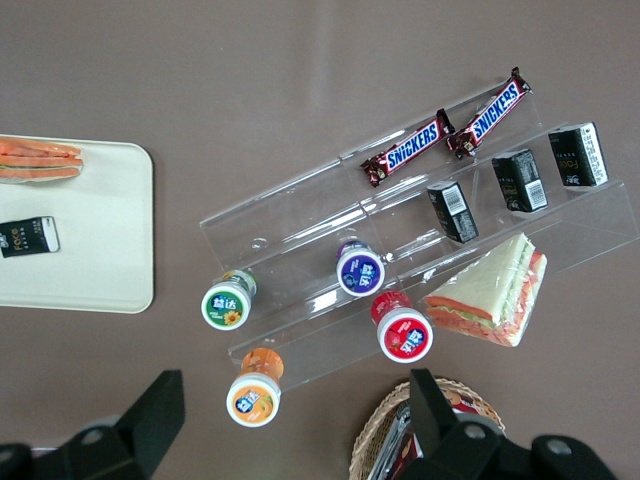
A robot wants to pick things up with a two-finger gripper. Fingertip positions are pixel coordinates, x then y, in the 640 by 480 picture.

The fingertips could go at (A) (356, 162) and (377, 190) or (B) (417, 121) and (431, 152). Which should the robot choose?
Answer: B

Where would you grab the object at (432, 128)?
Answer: [[395, 135], [414, 164]]

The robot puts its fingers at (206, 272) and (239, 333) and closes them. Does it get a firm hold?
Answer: Yes

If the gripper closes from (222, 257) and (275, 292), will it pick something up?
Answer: No

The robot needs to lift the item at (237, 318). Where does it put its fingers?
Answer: [[205, 282], [256, 317]]

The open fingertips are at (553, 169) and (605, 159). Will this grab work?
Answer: Yes

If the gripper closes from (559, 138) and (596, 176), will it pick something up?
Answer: No

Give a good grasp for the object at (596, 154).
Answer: [[550, 164], [605, 150]]

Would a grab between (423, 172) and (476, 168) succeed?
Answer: No

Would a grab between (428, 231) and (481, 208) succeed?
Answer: Yes

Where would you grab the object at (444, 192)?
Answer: [[425, 213], [477, 208]]

